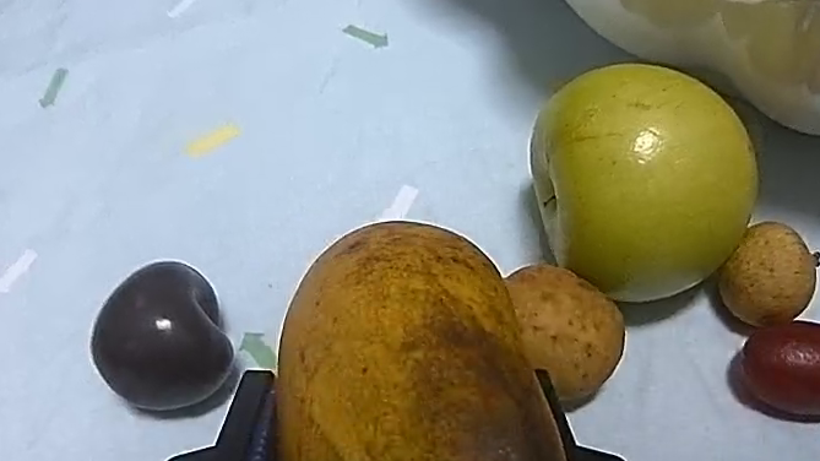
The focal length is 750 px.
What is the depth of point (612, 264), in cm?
13.6
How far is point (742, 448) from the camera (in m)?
0.132
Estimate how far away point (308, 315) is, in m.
0.104
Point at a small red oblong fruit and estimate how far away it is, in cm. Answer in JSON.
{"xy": [793, 369], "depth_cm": 12.8}
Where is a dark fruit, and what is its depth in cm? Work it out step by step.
Location: (159, 347)
Edge pixels: (136, 272), (181, 407)
Apparent size = √((181 − 136)² + (407 − 272)²) = 142 px
Real size ≈ 2.8 cm
Depth = focal length × real size ÷ apparent size = 750 × 2.8 ÷ 142 = 14.8 cm
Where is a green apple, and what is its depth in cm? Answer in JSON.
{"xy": [644, 164], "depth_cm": 13.2}
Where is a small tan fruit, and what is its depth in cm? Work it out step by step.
Location: (575, 330)
Edge pixels: (522, 267), (606, 378)
Apparent size = √((606 − 522)² + (378 − 267)²) = 139 px
Real size ≈ 2.6 cm
Depth = focal length × real size ÷ apparent size = 750 × 2.6 ÷ 139 = 14.0 cm
